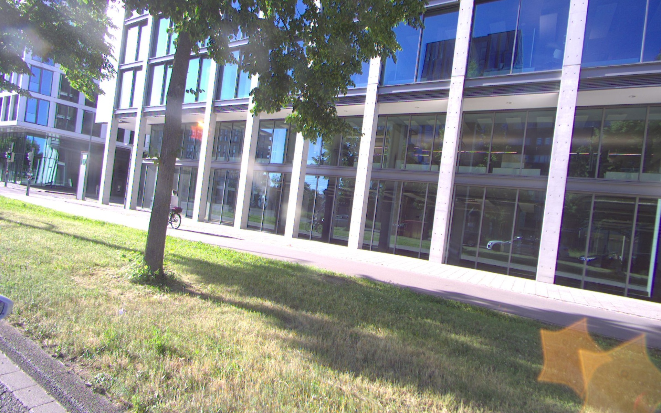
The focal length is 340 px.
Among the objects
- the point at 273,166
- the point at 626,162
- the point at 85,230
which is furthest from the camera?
the point at 626,162

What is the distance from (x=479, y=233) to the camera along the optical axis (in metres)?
14.6

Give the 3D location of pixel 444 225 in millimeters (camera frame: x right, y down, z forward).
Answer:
(4491, 365, 13495)

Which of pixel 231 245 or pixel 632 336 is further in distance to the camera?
pixel 231 245

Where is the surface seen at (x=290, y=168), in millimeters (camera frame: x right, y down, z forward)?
(-2439, -2696, 19961)

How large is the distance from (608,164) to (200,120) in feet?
90.3

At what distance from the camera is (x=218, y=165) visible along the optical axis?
23.2 m

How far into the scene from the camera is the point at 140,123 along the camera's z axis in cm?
2527

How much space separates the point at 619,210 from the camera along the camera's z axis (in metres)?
19.8

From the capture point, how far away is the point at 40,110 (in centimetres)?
3953

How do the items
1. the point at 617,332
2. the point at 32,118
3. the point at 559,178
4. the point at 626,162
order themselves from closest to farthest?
the point at 617,332, the point at 559,178, the point at 626,162, the point at 32,118

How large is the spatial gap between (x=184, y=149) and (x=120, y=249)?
4179 millimetres

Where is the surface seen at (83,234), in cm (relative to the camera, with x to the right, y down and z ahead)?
(-682, 48, 933)

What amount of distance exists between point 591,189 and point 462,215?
5.19 m

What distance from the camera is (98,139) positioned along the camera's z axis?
43468 millimetres

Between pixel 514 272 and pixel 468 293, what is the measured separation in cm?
847

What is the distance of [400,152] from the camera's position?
18638 mm

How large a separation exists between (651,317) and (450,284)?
4616 millimetres

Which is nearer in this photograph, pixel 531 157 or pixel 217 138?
pixel 531 157

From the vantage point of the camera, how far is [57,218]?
1327 centimetres

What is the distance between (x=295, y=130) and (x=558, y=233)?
9.72 metres

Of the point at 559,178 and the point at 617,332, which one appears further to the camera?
the point at 559,178

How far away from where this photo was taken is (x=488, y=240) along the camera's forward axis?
47.4 ft
